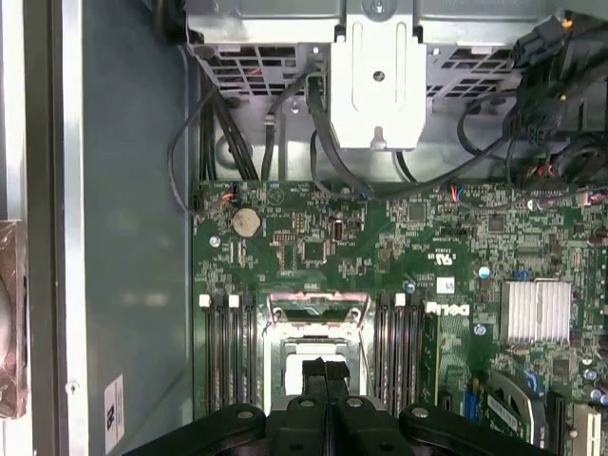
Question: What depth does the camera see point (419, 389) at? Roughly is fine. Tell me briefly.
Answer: The camera is separated from point (419, 389) by 28 cm.

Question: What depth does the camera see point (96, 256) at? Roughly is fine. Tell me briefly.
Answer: The camera is separated from point (96, 256) by 15 cm.

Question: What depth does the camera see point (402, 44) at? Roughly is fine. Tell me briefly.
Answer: The camera is separated from point (402, 44) by 19 cm.

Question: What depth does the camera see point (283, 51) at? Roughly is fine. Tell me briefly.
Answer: The camera is separated from point (283, 51) by 20 cm.

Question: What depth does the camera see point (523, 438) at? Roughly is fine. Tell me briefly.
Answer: The camera is separated from point (523, 438) by 21 cm.

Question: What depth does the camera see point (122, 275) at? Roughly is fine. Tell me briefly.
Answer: The camera is separated from point (122, 275) by 17 cm.

